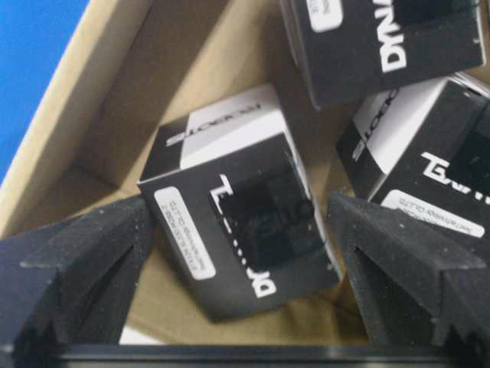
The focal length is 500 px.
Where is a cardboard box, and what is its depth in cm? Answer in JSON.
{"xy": [223, 184], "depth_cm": 15.3}
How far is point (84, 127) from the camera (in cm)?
18.1
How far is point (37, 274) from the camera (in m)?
0.084
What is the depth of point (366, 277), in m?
0.136
